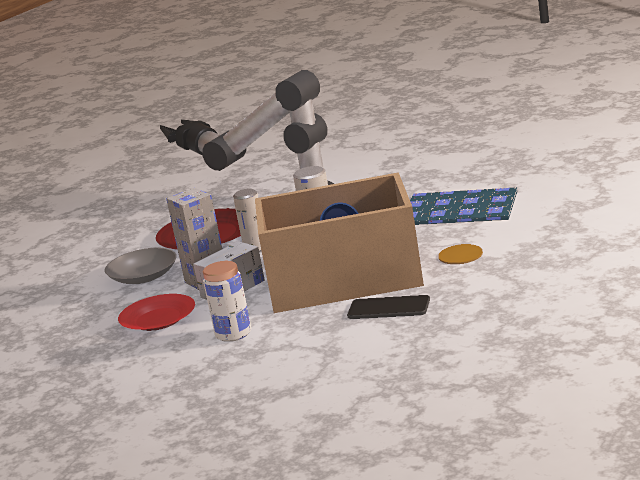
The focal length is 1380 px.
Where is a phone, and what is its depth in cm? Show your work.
Position in the image: (388, 307)
Edge pixels: (349, 309), (428, 304)
Size in pixels = √((428 − 349)² + (309 − 304)²) = 79 px
Physical size ≈ 15.6 cm
Depth = focal length × physical size ÷ size in pixels = 1380 × 15.6 ÷ 79 = 272.5 cm
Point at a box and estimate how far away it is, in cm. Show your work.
Position in the image: (193, 229)
Edge pixels: (176, 243), (218, 234)
Size in pixels = √((218 − 176)² + (243 − 234)²) = 43 px
Physical size ≈ 9.1 cm
Depth = focal length × physical size ÷ size in pixels = 1380 × 9.1 ÷ 43 = 292.0 cm
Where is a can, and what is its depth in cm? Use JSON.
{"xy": [247, 216], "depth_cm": 296.7}
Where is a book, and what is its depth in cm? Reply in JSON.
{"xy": [463, 206], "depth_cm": 303.1}
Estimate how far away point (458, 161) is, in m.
3.324
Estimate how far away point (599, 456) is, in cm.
205.9
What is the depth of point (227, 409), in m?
2.379
